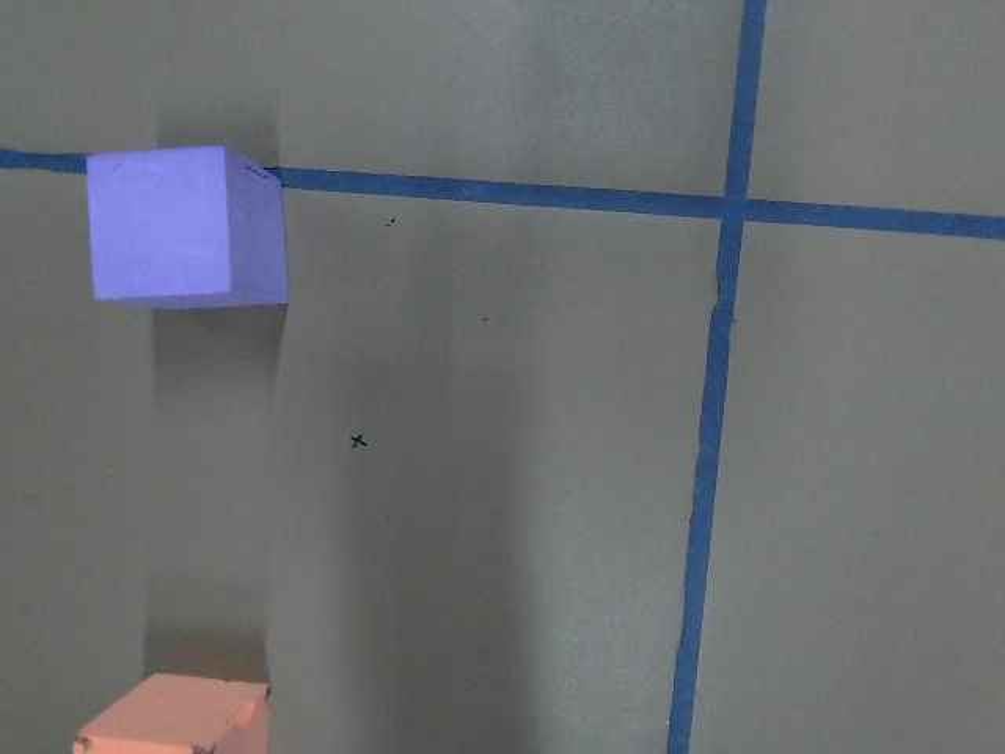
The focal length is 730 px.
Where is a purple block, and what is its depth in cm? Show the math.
Pixel: (186, 220)
Edge pixels: (90, 232), (283, 223)
Apparent size = sqrt((283 - 90)^2 + (232 - 223)^2) = 193 px
Actual size: about 8.1 cm
Distance = focal length * actual size / apparent size = 730 * 8.1 / 193 = 30.6 cm
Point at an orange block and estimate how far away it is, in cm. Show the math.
Pixel: (173, 713)
Edge pixels: (101, 713), (269, 713)
Apparent size = 269 - 101 = 168 px
Actual size: about 7.3 cm
Distance = focal length * actual size / apparent size = 730 * 7.3 / 168 = 31.7 cm
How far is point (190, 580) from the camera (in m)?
0.360
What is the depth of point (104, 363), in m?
0.361
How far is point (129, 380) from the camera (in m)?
0.361
